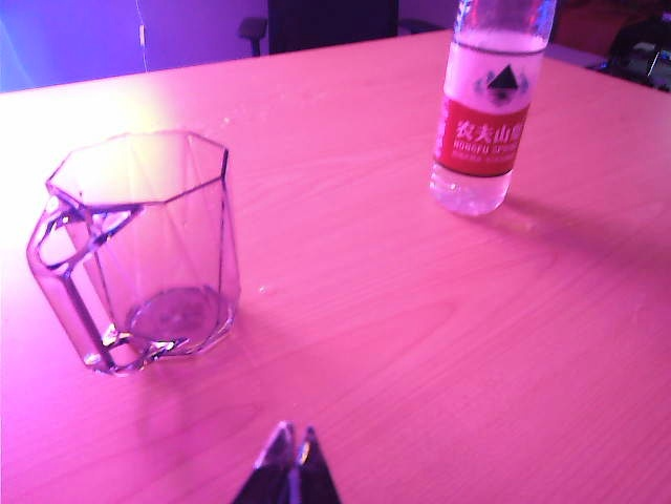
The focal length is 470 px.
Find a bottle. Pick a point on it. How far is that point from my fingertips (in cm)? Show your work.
Where the fingertips would meet: pixel (297, 444), depth ≈ 9.5 cm
Bottle: pixel (499, 41), depth ≈ 30.0 cm
Ahead = object depth - fingertip depth = 30.0 - 9.5 = 20.5 cm
Right of the fingertips ≈ 10.6 cm
Down from the fingertips ≈ -17.1 cm
Straight-line distance = sqrt(ahead^2 + right^2 + down^2) = sqrt(20.5^2 + 10.6^2 + (-17.1)^2) = 28.7 cm
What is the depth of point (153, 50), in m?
1.62
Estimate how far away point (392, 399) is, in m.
0.24
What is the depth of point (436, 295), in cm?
31.1
